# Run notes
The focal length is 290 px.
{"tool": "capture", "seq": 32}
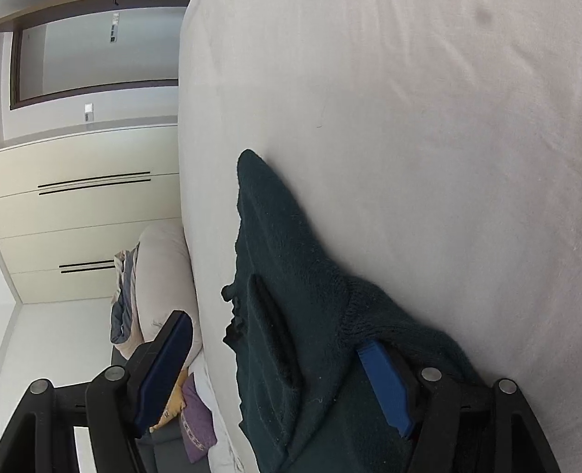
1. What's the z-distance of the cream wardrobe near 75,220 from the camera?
About 2.31 m
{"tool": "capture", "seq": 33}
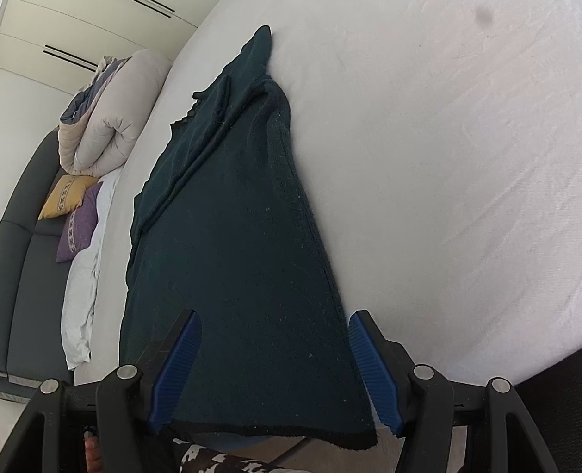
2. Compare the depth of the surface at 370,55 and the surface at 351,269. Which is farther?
The surface at 370,55
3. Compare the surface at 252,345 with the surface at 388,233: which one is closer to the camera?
The surface at 388,233
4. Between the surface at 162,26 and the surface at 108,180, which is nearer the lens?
The surface at 108,180
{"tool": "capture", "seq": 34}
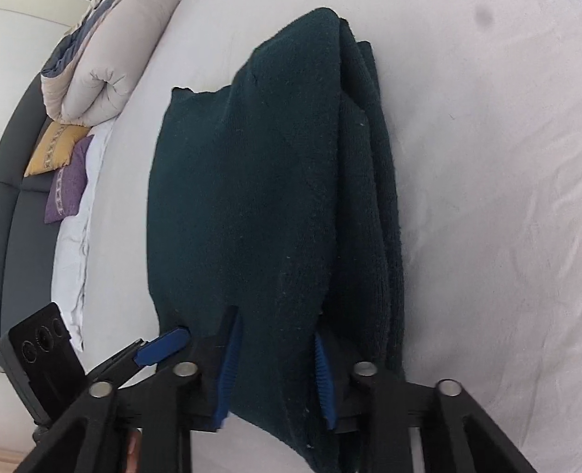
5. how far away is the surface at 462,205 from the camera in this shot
About 0.12 m
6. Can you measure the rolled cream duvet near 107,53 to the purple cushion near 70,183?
About 0.66 m
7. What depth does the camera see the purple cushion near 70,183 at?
About 1.07 m
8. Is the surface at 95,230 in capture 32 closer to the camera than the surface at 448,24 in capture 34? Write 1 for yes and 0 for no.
0
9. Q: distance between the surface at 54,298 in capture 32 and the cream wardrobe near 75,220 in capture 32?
About 1.08 m
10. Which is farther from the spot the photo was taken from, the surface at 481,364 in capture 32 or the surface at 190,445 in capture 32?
The surface at 190,445 in capture 32
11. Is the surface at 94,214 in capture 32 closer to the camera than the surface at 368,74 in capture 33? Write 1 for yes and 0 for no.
0
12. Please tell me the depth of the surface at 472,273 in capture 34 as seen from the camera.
About 0.12 m
